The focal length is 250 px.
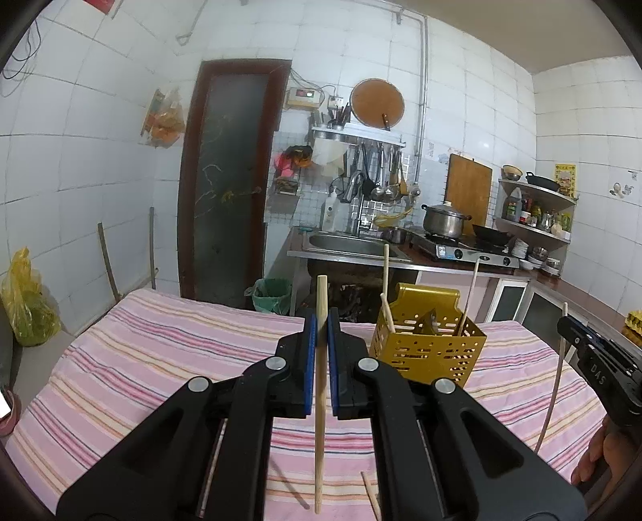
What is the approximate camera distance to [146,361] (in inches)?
11.13

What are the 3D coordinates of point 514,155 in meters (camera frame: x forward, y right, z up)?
(1.515, 1.660, 0.857)

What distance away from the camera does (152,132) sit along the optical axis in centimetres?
118.4

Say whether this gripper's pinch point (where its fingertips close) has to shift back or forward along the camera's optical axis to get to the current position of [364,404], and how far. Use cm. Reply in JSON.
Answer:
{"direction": "back", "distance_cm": 7.1}

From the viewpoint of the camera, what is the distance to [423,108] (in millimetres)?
1389

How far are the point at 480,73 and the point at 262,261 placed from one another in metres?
2.333

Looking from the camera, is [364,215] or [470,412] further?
[364,215]

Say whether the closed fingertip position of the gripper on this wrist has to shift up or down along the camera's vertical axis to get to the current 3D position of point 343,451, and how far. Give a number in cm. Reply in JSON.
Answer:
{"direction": "down", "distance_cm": 19.5}

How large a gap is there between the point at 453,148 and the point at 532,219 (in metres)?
0.841

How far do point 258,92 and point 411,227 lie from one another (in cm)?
136.1

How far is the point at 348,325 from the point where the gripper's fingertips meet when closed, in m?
0.401

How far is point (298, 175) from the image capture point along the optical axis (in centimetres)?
147.1

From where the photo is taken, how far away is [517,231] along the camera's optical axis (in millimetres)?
1603

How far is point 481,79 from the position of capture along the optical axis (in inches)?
52.06

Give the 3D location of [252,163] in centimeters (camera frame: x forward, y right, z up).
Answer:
(145.4, -43.4, 58.3)

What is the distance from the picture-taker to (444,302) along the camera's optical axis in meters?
0.340

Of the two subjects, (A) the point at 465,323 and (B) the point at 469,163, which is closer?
(A) the point at 465,323

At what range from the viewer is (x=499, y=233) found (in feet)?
4.082

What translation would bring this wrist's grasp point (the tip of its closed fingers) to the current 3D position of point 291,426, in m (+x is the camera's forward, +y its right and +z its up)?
(0.121, -0.036, -0.176)

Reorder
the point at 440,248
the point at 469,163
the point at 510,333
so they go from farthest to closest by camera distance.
the point at 469,163 → the point at 440,248 → the point at 510,333

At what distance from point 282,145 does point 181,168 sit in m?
0.711

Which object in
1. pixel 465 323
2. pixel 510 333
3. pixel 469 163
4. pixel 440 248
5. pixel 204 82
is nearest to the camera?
pixel 465 323

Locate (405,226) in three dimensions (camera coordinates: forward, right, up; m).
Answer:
(1.590, 0.564, 0.196)

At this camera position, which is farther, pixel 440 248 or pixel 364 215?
pixel 364 215

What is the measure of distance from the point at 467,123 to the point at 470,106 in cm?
16.4

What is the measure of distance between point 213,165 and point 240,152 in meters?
0.202

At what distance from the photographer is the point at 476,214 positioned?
5.247 feet
